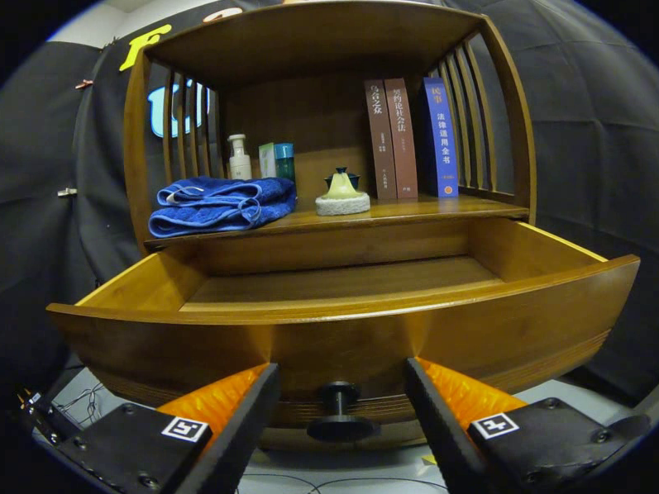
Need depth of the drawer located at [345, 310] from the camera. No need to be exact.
~12 cm.
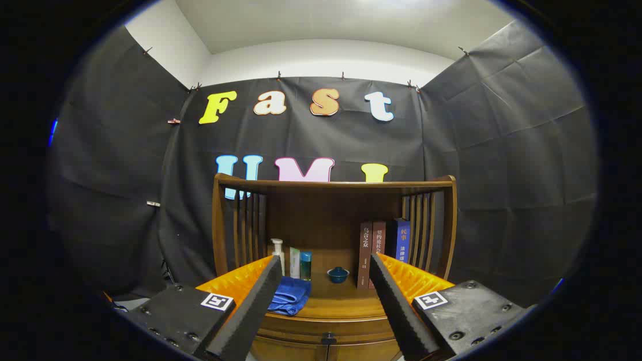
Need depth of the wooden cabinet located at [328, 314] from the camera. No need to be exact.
~36 cm.
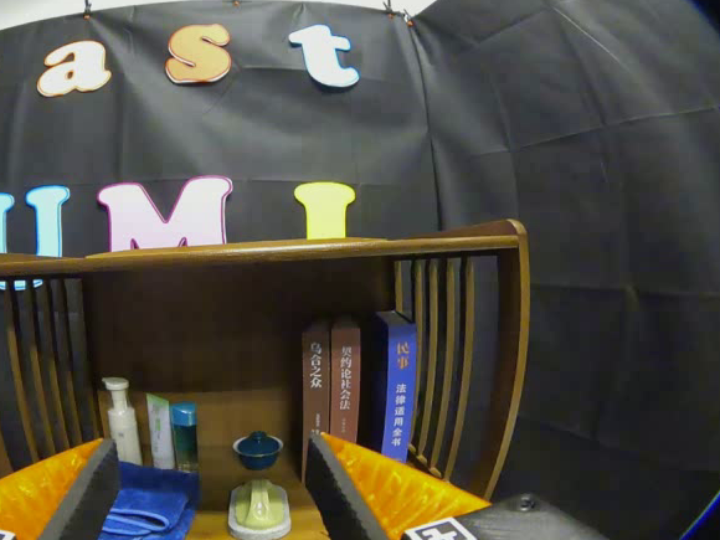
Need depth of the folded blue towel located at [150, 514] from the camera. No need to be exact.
~32 cm.
